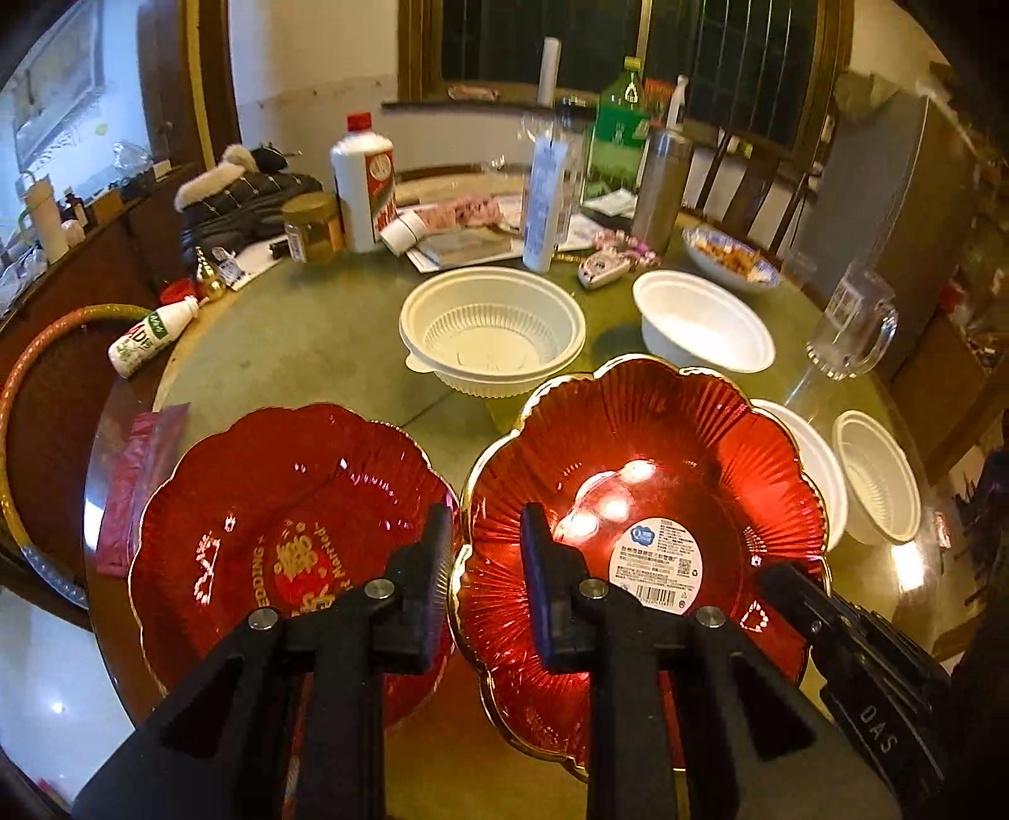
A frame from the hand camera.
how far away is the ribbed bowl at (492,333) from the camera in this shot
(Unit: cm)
35.6 centimetres
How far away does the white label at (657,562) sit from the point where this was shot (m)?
0.140 metres
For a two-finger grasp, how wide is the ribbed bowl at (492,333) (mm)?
141 millimetres
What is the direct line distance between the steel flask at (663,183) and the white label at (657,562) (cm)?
51.9 centimetres
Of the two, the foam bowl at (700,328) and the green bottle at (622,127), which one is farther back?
the green bottle
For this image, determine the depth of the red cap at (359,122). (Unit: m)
0.346 metres
